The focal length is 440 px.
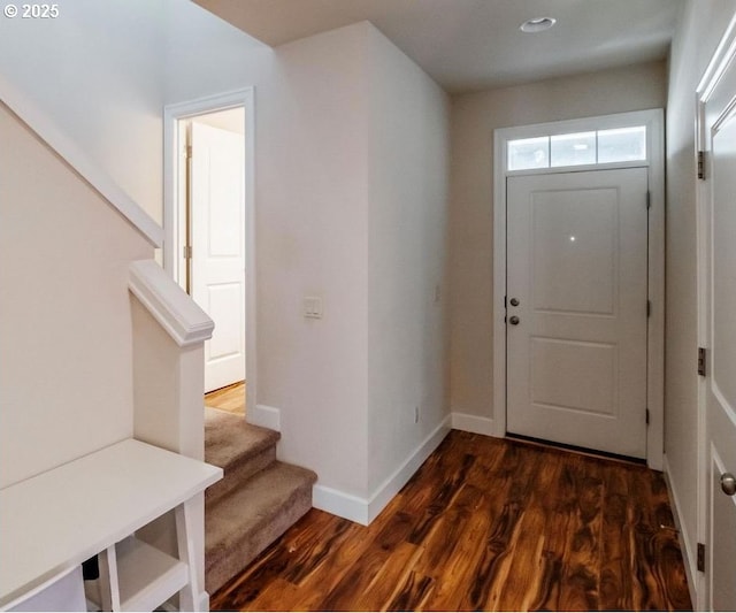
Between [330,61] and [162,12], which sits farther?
[162,12]

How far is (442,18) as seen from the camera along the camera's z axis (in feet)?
7.23

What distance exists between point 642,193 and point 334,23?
2124 mm

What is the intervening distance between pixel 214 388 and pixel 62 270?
229cm

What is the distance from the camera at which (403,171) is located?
2.60 m

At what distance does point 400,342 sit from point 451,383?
3.48 ft

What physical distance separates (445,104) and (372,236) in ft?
5.17

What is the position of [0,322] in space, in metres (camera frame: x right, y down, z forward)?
(-1.05, 0.05, 1.26)

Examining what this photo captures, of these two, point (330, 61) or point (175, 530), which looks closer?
point (175, 530)

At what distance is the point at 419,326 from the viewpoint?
2881mm

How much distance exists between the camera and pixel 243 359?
3.91 meters

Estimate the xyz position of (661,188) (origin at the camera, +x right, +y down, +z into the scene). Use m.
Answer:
(1.83, -0.74, 2.75)

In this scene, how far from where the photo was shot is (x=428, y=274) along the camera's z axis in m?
3.01

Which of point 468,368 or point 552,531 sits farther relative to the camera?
point 468,368

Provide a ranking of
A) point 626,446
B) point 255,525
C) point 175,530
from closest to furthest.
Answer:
point 175,530
point 255,525
point 626,446

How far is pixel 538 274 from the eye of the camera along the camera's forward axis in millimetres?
3146

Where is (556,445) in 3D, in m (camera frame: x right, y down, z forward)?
(1.36, 1.00, 3.18)

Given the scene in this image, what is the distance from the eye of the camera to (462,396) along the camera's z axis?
3.47 m

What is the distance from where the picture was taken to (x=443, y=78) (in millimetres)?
2982

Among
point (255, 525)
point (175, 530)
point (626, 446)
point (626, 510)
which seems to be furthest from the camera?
point (626, 446)

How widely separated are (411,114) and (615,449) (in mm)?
2578

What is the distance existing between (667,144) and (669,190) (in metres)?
0.30

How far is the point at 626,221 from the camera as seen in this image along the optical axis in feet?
9.36
